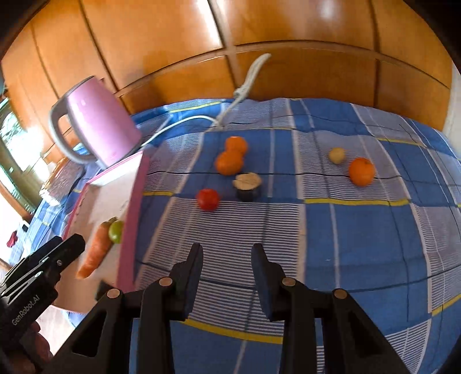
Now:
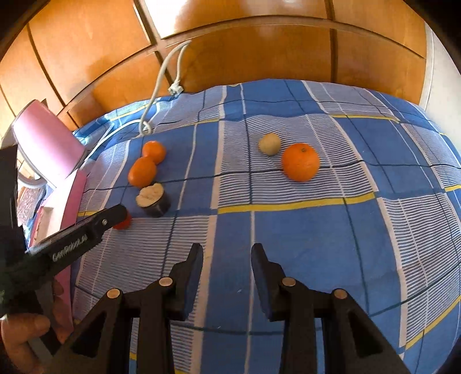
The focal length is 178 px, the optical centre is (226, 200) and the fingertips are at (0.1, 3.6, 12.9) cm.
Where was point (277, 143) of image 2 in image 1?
[343, 155]
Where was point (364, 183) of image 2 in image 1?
[401, 192]
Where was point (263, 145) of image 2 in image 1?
[333, 156]
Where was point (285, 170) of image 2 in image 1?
[351, 176]
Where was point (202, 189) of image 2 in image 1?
[288, 183]
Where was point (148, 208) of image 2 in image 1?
[246, 192]
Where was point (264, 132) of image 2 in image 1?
[330, 145]
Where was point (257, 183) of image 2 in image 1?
[331, 184]
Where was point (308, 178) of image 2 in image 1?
[366, 184]
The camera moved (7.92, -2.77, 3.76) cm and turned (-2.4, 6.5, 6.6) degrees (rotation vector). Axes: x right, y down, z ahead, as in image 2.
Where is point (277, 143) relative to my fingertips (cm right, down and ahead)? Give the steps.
Match in image 1: (343, 155)
Lens distortion: too large to triangulate
Estimated depth ≈ 18.9 cm
Right of the camera ≈ 5.7 cm
Down from the camera ≈ -6.6 cm
Offset = (right, down, depth) - fingertips = (5.7, -6.6, 18.9) - (0.1, 3.6, 12.9) = (5.6, -10.2, 6.0) cm
Between the fingers? no
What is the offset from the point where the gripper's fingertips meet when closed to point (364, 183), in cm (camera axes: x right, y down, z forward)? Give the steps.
Match in image 1: (401, 192)
Lens distortion: too large to triangulate
Estimated depth ≈ 14.6 cm
Right of the camera ≈ 14.7 cm
Down from the camera ≈ -1.9 cm
Offset = (right, down, depth) - fingertips = (14.7, -1.9, 14.6) - (0.1, 3.6, 12.9) = (14.6, -5.5, 1.7) cm
Between the fingers? no
